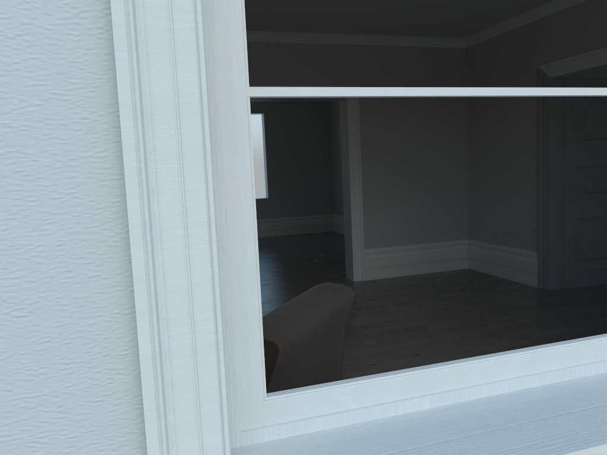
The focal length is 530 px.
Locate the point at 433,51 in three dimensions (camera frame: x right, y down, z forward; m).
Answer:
(1.50, -2.01, 6.11)

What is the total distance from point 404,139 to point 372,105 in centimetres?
56

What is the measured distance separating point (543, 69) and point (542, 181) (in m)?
1.08

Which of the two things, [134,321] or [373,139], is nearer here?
[134,321]

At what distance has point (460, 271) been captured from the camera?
6335 mm

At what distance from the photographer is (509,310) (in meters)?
4.58

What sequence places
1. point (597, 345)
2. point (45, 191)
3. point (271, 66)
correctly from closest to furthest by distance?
1. point (45, 191)
2. point (597, 345)
3. point (271, 66)

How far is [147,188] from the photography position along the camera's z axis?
2.56 feet

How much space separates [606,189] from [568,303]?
1.34 m

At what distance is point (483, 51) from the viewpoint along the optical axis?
593 cm

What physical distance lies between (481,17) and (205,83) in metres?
5.20

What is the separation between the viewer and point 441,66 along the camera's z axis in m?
6.15

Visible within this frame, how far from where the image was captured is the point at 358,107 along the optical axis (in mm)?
5839

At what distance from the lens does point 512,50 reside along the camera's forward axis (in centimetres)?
549

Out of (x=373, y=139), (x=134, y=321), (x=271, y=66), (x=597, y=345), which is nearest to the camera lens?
(x=134, y=321)

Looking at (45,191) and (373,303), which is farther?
(373,303)

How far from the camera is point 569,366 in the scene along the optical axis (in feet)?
4.17

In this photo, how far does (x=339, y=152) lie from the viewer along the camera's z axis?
10.3m

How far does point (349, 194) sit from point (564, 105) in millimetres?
2335

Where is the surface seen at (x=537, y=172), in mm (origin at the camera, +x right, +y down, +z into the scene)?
(2324, -516, 5212)

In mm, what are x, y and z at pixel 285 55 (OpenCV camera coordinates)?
(-192, -1787, 5585)

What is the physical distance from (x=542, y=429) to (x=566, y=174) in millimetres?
4699

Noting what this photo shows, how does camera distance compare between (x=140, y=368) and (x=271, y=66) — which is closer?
(x=140, y=368)
